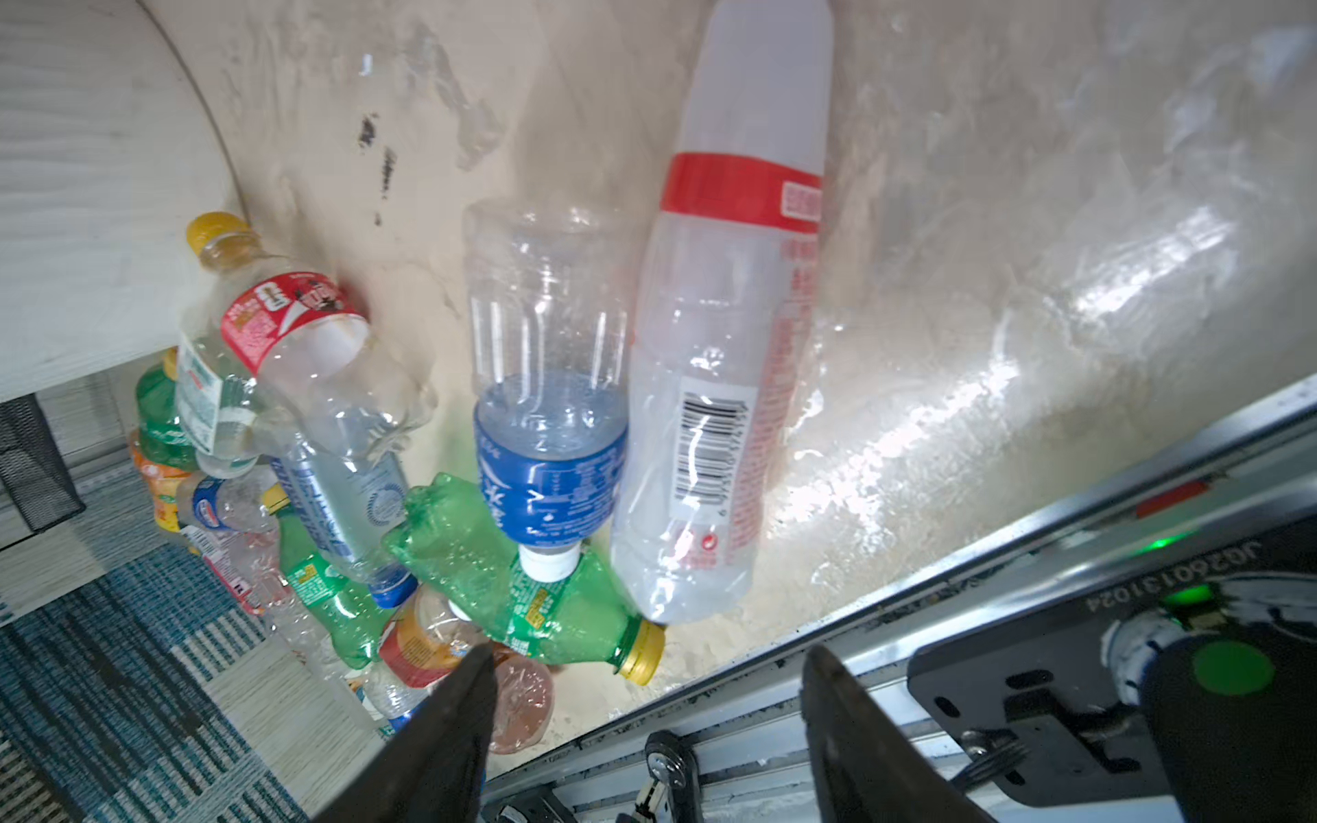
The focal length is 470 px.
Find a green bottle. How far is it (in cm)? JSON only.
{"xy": [569, 621], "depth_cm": 23.9}
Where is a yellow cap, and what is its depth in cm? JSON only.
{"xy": [217, 224], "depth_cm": 25.9}
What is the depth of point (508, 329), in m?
0.150
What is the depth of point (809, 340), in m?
0.167
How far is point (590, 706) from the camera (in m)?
0.347
